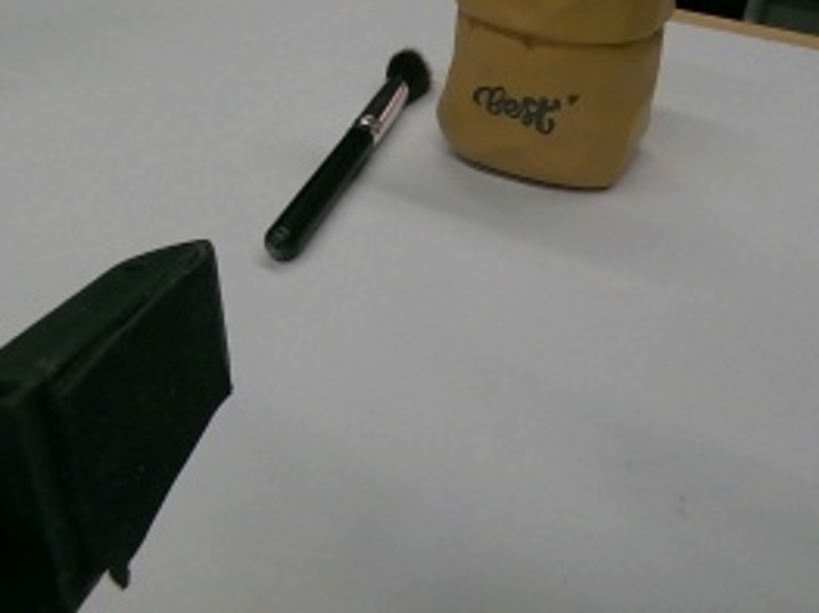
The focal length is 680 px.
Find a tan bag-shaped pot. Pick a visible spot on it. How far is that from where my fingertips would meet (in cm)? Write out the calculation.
Where the fingertips would meet: at (537, 278), depth ≈ 11.2 cm
Tan bag-shaped pot: at (552, 66), depth ≈ 22.7 cm
Ahead = object depth - fingertip depth = 22.7 - 11.2 = 11.5 cm
Right of the fingertips ≈ 1.4 cm
Down from the fingertips ≈ -6.4 cm
Distance = √(ahead² + right² + down²) = √(11.5² + 1.4² + (-6.4)²) = 13.2 cm
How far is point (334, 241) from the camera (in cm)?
23.0
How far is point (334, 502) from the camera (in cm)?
15.1
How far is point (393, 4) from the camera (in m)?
0.44
